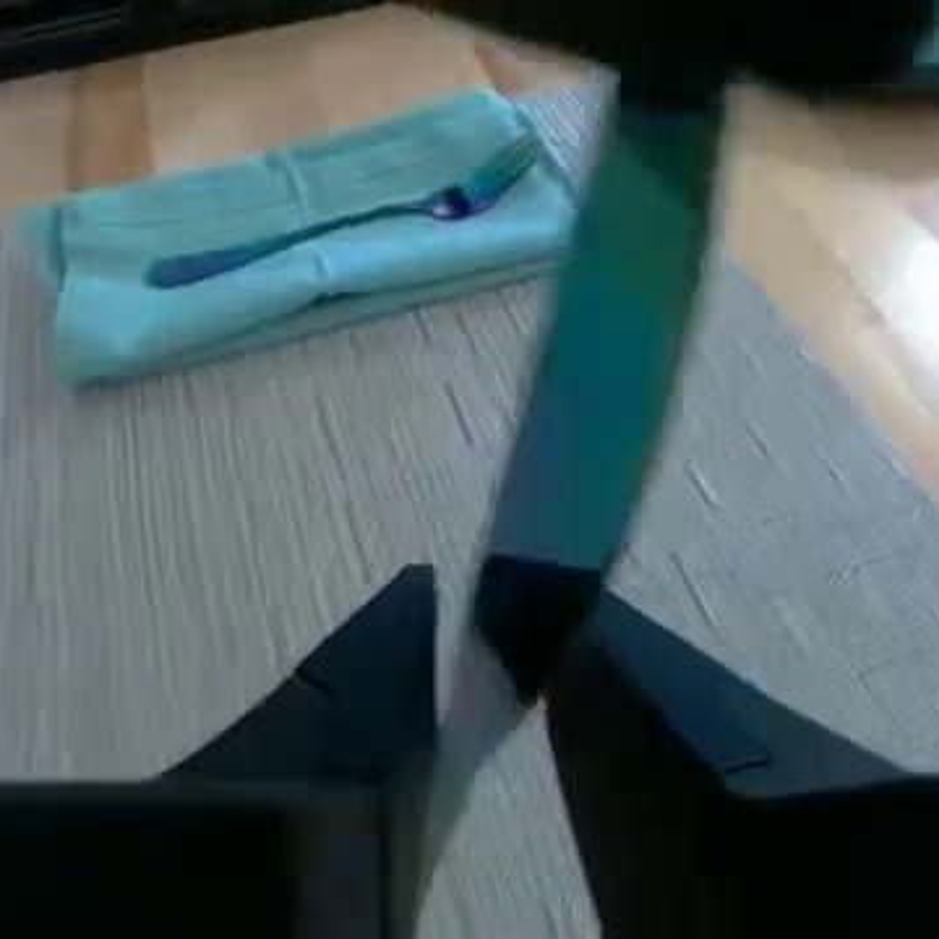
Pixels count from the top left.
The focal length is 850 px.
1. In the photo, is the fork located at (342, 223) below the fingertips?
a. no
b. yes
a.
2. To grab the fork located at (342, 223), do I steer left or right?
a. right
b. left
b.
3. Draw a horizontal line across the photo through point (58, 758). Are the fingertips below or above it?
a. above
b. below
a.
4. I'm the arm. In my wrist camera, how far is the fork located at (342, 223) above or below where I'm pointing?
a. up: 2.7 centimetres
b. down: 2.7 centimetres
a.
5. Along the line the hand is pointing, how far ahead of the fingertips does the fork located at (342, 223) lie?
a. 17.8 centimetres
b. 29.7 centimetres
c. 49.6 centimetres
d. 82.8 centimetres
b.
